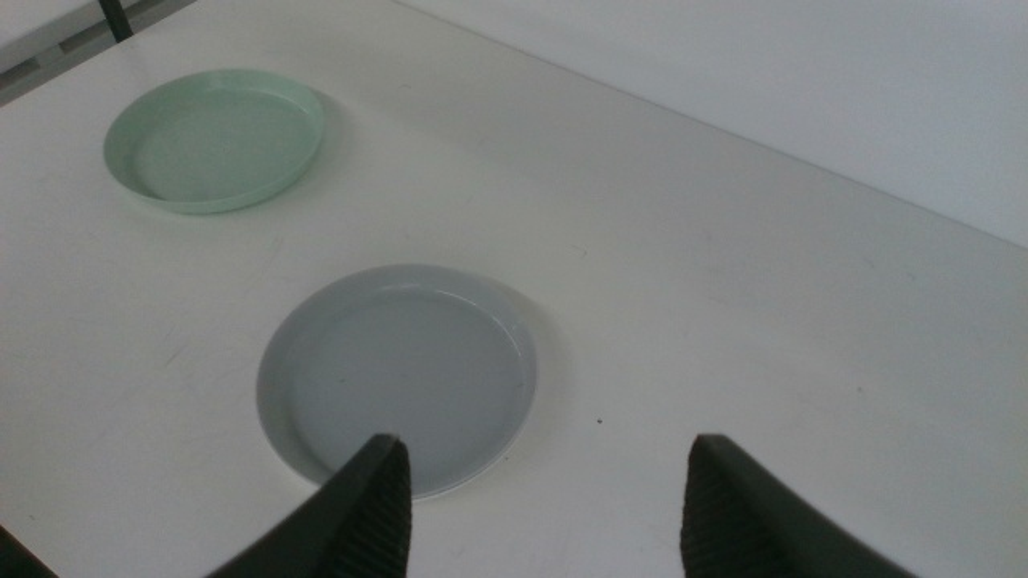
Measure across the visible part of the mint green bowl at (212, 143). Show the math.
True size: about 18.4 cm
Edges: (105, 141), (320, 141)
Size in the image = 320 - 105 = 215 px
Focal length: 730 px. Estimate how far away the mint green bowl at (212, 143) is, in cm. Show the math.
Depth = focal length * true size / size in the image = 730 * 18.4 / 215 = 62.5 cm
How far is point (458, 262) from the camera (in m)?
0.576
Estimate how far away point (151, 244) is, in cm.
59.3
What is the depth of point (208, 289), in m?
0.563
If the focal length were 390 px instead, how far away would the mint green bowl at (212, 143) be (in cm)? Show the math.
Depth = focal length * true size / size in the image = 390 * 18.4 / 215 = 33.4 cm
